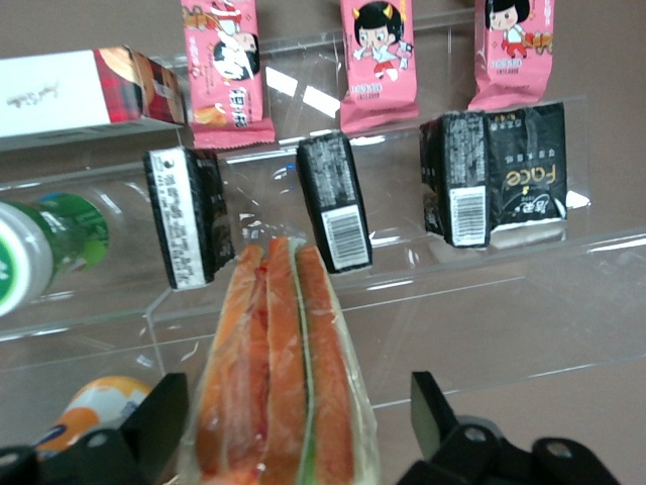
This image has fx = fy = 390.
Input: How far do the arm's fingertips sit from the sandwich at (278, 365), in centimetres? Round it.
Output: Approximately 2 centimetres
